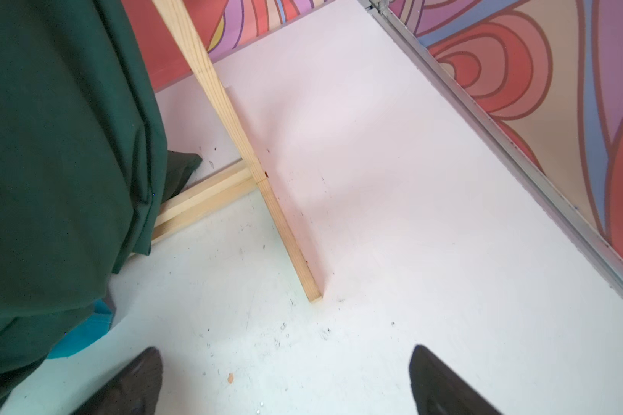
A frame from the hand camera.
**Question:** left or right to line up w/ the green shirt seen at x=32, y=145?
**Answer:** Left.

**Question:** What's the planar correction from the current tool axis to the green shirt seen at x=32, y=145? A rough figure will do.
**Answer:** Left 0.14 m, up 0.06 m.

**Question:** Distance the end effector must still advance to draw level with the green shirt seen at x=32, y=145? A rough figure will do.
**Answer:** Approx. 0.07 m.

